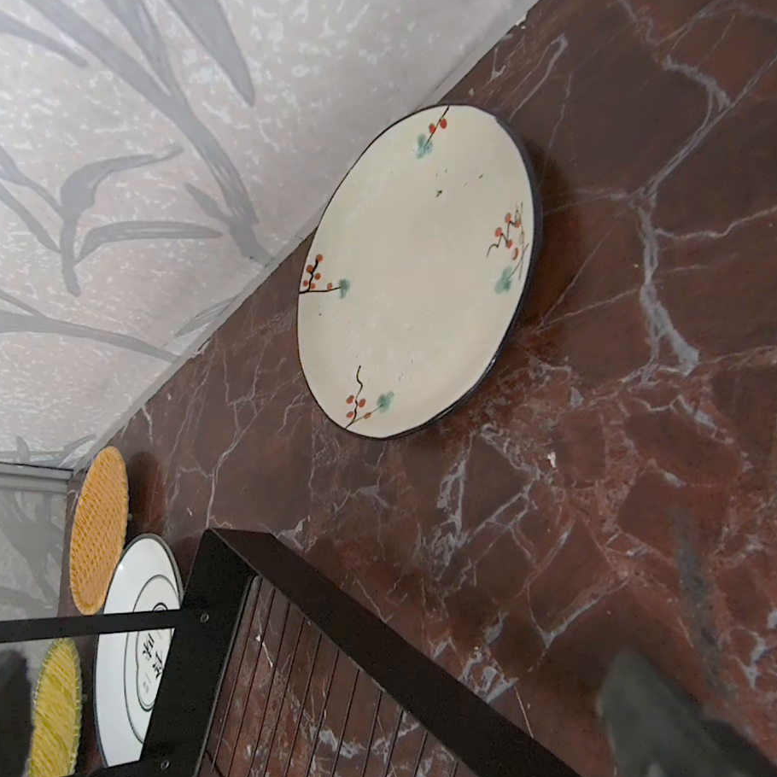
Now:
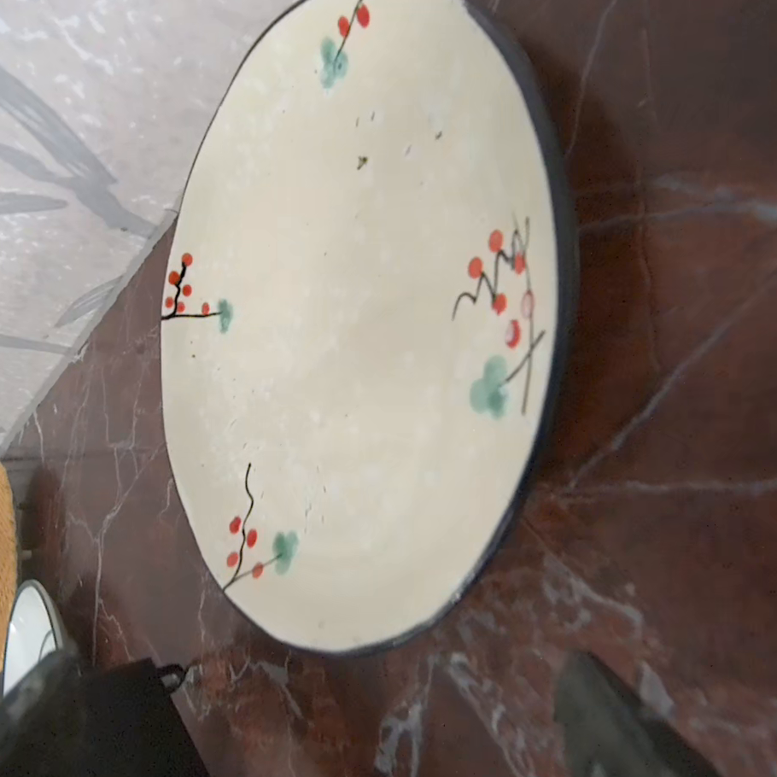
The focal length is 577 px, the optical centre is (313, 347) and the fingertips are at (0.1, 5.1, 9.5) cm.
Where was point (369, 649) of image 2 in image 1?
[441, 414]
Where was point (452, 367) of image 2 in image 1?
[486, 278]
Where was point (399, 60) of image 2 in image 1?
[461, 143]
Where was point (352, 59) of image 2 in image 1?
[435, 144]
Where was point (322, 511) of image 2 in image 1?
[410, 373]
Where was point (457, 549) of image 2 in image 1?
[488, 350]
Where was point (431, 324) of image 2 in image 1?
[475, 262]
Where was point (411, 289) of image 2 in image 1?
[465, 249]
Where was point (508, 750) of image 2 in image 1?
[511, 457]
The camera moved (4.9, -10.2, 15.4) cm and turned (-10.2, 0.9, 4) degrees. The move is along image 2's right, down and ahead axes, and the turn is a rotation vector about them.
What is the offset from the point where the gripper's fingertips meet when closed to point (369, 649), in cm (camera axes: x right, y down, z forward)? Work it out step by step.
Same point in image 1: (441, 414)
Lens distortion: small
Corrected for the turn = (441, 414) rotated by (10.2, -0.9, -4) degrees = (432, 302)
Shift in y = 302 - 649 = -347 px
Pixels from centre = 302 - 347 = -45 px
Depth = (focal length × move down - pixels from centre × move ahead) / shift = (577 × (-10.2) - (-45) × 15.4) / (-347) = (-5885.4 - (-693)) / (-347) = -5192.4 / (-347) = 15.0 cm
Right of the camera ≈ 1.5 cm
Down from the camera ≈ 7.3 cm
From the fingertips = (right, down, depth) - fingertips = (1.5, 7.3, 15.0) - (0.1, 5.1, 9.5) = (1.4, 2.2, 5.5) cm
Between the fingers? no
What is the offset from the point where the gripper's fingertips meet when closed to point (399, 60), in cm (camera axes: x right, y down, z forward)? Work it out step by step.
Same point in image 1: (461, 143)
Lens distortion: small, but non-square pixels can throw off triangulation
Depth by eye ≈ 16.9 cm
Right of the camera ≈ 2.5 cm
Down from the camera ≈ -7.8 cm
From the fingertips = (right, down, depth) - fingertips = (2.5, -7.8, 16.9) - (0.1, 5.1, 9.5) = (2.4, -12.9, 7.4) cm
Between the fingers? no
